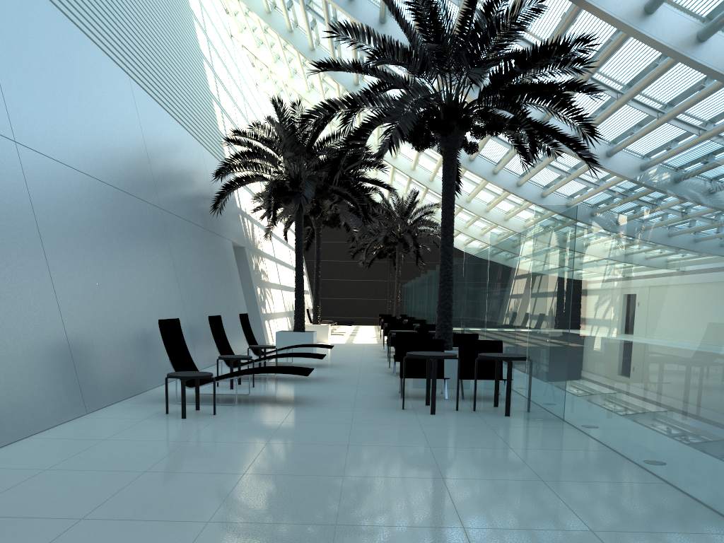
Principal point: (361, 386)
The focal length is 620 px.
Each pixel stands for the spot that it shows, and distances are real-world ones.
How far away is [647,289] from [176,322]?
20.8 feet

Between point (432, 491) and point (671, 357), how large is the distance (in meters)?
2.28

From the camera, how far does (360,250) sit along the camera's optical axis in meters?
37.9

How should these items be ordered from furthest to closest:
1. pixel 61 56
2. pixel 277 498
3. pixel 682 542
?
1. pixel 61 56
2. pixel 277 498
3. pixel 682 542

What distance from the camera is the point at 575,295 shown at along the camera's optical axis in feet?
24.5

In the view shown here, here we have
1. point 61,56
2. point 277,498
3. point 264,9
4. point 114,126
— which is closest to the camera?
point 277,498

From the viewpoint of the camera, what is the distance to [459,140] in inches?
416

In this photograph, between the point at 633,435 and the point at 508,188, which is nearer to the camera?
the point at 633,435

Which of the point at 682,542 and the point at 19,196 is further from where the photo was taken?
the point at 19,196

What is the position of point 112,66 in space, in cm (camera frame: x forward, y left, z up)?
(1103, 446, 573)

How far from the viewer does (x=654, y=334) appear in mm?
5367

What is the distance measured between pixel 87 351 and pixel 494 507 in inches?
230

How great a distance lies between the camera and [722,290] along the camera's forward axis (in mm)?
4336

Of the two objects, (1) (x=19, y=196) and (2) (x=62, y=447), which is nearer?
(2) (x=62, y=447)

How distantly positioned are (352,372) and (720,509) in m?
9.04

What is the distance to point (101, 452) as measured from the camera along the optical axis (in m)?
5.71

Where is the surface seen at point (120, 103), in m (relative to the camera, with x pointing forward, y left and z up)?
(11.05, 4.33, 5.06)

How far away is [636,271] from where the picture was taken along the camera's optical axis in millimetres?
5751

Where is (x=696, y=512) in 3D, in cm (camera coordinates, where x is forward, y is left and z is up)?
(435, -236, -89)

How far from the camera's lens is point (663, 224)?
17.2 ft

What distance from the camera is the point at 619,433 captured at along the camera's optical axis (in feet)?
19.9

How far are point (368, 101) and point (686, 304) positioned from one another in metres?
7.55

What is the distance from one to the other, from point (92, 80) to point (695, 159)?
9.22 m
